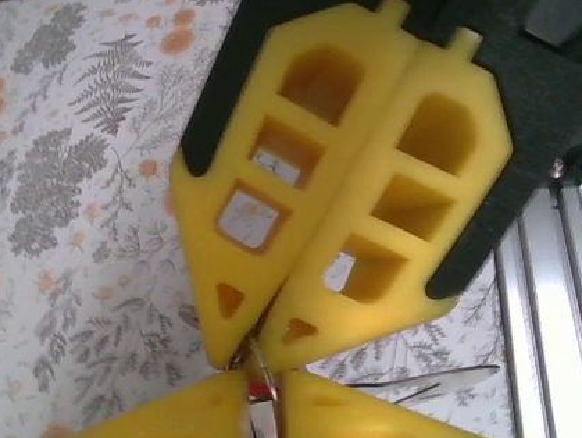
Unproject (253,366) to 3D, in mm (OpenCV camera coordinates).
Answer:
(-7, 25, 93)

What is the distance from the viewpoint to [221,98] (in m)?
0.081

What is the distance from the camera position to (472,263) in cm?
8.6

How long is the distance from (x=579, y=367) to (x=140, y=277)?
0.326 m

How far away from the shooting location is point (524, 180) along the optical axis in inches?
3.23

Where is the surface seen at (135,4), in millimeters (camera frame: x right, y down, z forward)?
(-195, -269, 655)

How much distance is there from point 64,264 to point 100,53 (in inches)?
11.02

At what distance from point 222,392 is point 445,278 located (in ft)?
0.126

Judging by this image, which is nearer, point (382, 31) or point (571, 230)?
point (382, 31)

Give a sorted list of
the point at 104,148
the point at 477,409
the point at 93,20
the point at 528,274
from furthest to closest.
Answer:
1. the point at 93,20
2. the point at 104,148
3. the point at 528,274
4. the point at 477,409

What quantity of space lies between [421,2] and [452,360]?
330 millimetres

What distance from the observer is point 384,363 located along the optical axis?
377mm

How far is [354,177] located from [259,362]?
0.035m

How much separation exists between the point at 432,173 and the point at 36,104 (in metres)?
0.616

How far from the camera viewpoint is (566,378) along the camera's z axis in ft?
1.155

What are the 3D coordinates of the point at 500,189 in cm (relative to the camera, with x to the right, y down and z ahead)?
(3.1, -0.4, 8.3)

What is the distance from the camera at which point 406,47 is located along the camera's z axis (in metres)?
0.077

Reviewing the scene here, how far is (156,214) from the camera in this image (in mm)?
482

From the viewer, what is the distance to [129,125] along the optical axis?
54.7cm

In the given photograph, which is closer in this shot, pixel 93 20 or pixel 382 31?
pixel 382 31

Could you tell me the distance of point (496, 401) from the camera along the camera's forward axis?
35.3cm

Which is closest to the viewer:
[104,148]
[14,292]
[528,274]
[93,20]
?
[528,274]

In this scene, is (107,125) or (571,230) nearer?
(571,230)
